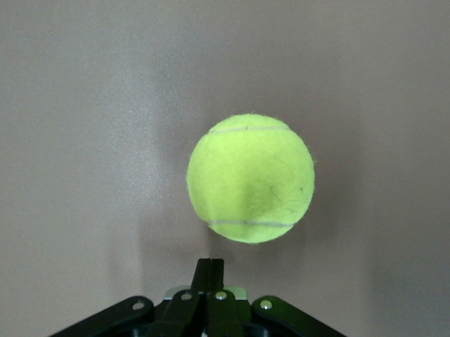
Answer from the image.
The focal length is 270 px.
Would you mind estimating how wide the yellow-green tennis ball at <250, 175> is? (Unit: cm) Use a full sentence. The width of the yellow-green tennis ball at <250, 175> is 6.1cm.
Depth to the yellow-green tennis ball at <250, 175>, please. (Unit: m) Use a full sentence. The yellow-green tennis ball at <250, 175> has a depth from the camera of 0.123m.
